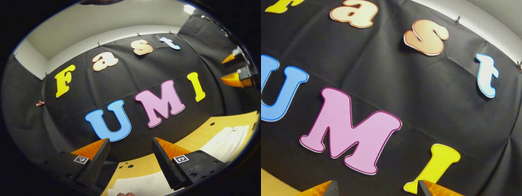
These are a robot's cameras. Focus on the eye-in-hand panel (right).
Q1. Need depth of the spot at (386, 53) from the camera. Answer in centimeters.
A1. 70.3 cm.

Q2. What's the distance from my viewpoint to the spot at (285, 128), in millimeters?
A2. 611 mm.

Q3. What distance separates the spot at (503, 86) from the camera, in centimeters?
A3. 81.0 cm.

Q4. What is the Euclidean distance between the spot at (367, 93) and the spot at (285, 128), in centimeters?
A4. 43.1 cm.

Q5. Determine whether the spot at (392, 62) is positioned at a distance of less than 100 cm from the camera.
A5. Yes.

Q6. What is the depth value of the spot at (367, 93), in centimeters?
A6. 66.1 cm.

